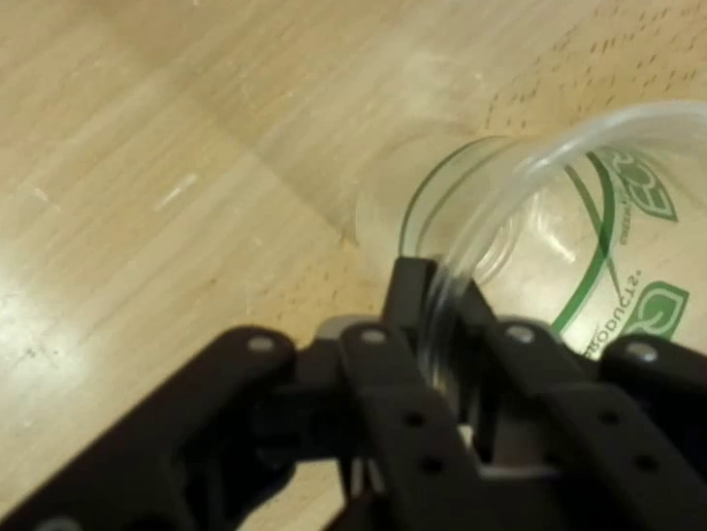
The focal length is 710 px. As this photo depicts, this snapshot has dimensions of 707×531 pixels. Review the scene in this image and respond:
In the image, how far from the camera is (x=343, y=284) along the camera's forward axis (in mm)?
255

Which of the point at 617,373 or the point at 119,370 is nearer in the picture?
the point at 617,373

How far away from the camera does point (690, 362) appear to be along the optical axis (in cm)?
12.1

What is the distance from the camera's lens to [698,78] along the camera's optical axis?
248 millimetres

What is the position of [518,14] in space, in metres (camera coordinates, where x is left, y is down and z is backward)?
(-0.052, -0.080, -0.232)

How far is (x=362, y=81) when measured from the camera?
23.2 cm

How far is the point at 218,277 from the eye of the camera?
247mm

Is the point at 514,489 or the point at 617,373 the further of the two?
the point at 617,373

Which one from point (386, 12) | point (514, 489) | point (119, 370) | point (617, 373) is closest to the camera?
point (514, 489)

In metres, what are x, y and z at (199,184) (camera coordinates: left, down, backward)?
(0.052, -0.027, -0.235)

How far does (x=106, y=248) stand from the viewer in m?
0.238

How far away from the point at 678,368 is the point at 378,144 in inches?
5.53

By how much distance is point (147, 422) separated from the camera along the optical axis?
10.0 cm

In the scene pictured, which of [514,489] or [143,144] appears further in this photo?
[143,144]

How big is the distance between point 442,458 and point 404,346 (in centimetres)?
3.8

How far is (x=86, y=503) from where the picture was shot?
3.31 inches

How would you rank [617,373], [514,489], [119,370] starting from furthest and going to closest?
[119,370], [617,373], [514,489]

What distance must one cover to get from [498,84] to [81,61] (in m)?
0.133

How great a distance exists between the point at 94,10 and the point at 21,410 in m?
0.143

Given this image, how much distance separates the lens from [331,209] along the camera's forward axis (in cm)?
24.5

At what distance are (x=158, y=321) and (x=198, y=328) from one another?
0.047 ft

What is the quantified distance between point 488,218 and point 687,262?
4.90 inches

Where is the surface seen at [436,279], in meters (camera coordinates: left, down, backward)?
(-0.018, 0.003, -0.154)
